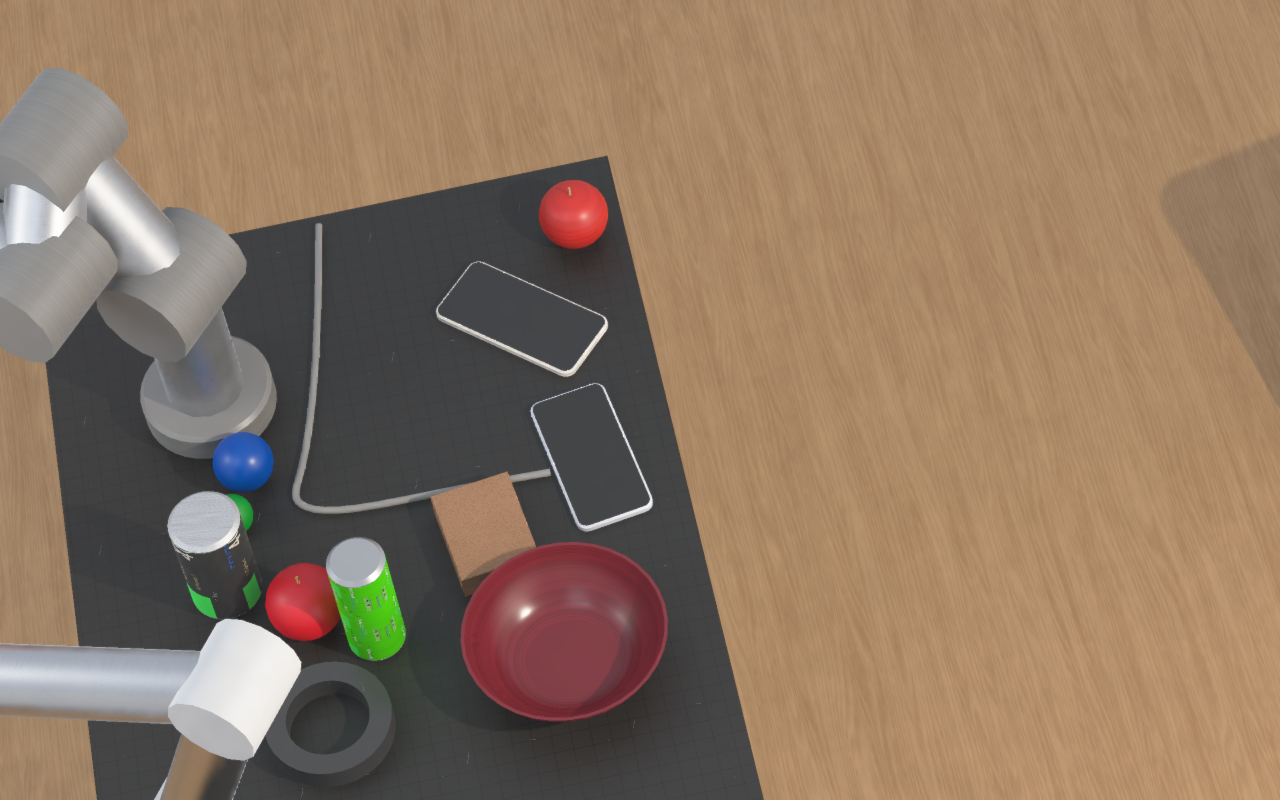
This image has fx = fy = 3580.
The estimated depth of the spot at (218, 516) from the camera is 3.22 m.
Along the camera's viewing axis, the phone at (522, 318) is 3.46 m out.
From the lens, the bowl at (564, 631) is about 3.25 m away.
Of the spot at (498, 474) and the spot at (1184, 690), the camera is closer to the spot at (498, 474).
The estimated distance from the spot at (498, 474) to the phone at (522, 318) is 0.20 m.
